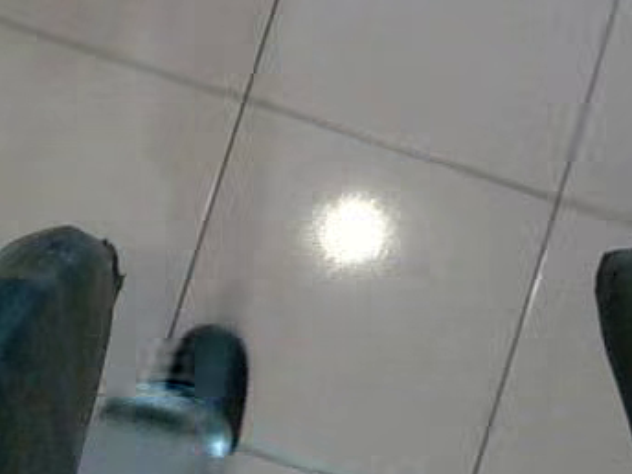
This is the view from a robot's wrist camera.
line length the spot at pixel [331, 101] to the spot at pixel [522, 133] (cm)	17
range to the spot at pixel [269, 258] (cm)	65
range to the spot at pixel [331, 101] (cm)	66
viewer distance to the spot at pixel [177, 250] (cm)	64
